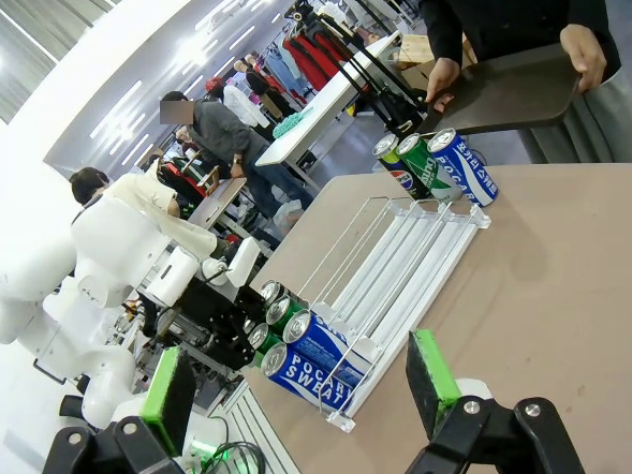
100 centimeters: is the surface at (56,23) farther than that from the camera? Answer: Yes.
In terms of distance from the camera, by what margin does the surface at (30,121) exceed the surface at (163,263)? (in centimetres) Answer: 284.9 centimeters.
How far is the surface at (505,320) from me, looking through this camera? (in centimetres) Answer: 42.3 centimeters.
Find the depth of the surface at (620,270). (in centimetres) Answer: 33.3 centimeters.
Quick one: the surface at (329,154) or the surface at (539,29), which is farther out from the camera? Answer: The surface at (329,154).
